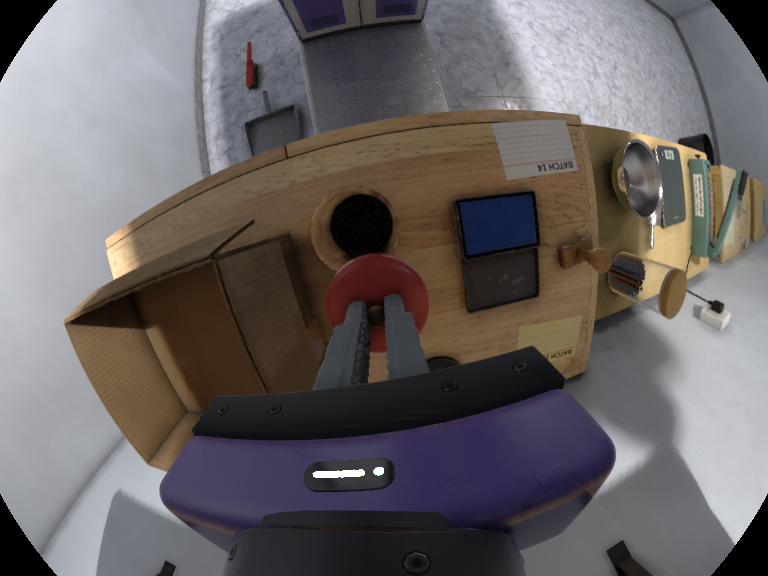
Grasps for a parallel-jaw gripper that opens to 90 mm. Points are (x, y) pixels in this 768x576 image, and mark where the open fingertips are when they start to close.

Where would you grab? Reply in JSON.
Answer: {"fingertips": [[573, 269], [606, 242]]}

